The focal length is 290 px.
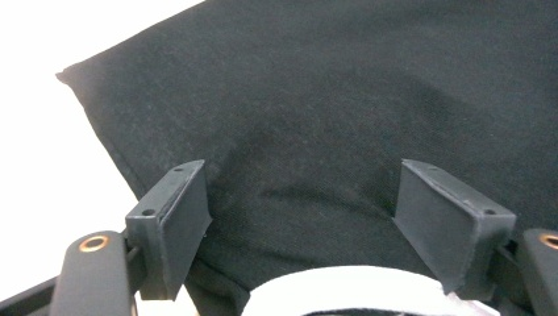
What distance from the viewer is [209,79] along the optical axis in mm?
176

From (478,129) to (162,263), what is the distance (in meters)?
0.182

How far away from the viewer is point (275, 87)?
0.175 m

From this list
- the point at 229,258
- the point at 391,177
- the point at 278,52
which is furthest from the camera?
the point at 278,52

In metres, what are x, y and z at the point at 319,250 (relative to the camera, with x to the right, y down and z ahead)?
(0.017, 0.039, 0.119)

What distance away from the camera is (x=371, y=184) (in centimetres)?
14.3

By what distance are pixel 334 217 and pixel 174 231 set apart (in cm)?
7.8

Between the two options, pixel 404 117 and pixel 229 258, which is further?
pixel 404 117

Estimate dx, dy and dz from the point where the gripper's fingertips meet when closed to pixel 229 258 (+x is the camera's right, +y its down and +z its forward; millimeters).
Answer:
(-30, 34, 2)

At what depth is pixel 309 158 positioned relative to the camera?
15.1cm

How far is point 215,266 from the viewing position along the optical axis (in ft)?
0.361

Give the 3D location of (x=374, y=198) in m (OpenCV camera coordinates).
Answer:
(0.047, 0.020, 0.139)

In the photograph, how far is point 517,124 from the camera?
169 millimetres

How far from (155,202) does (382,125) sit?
0.440ft

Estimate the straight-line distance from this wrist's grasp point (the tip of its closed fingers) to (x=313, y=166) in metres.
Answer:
0.035

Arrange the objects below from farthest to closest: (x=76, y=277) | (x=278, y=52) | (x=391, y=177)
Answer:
(x=278, y=52) → (x=391, y=177) → (x=76, y=277)

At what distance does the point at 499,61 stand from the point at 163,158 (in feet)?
0.738

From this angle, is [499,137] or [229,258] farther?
[499,137]

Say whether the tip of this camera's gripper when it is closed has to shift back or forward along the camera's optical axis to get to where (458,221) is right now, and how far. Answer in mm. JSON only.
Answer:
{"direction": "back", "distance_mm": 38}

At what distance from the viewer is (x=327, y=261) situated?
0.115 meters

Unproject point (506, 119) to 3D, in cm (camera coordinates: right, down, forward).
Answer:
(13.8, -2.3, 17.1)

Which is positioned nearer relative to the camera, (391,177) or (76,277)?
(76,277)

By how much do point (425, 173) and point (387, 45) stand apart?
0.137m

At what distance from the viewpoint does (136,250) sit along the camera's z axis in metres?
0.068

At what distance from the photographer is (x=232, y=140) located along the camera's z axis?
0.155m

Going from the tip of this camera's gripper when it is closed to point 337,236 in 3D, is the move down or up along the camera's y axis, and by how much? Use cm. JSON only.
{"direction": "down", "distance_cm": 2.8}

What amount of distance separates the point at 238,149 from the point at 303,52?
0.085 meters
